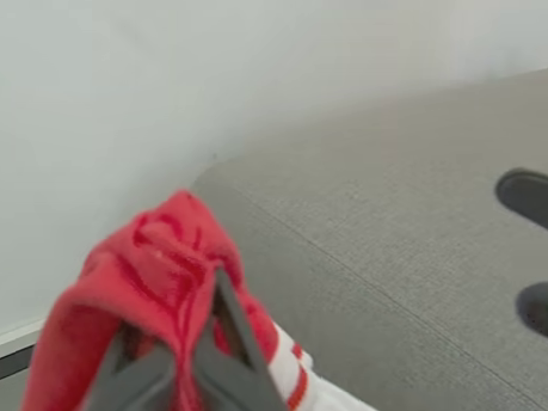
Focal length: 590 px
Query: Could you estimate how far pixel (49, 111) is from the camera? Round it.
Result: Pixel (49, 111) lies at roughly 23 inches from the camera.
Query: Pixel (301, 305) is how far from the camera? Round it.
Result: From the viewpoint of this photo, pixel (301, 305) is 21 inches away.
Query: How long would a straight line from pixel (49, 111) to pixel (494, 237) be? Round it.
Result: In the real scene, pixel (49, 111) and pixel (494, 237) are separated by 18 inches, point to point.
Query: Give the depth of pixel (445, 310) relative to the camera. Round it.
Result: Pixel (445, 310) appears at a camera distance of 19 inches.
Query: What's the length of the vector from pixel (445, 310) to pixel (211, 67)? Round it.
Result: The Euclidean distance from pixel (445, 310) to pixel (211, 67) measures 16 inches.
Query: Is the camera more than 60 inches away from pixel (285, 188)?
Result: nope
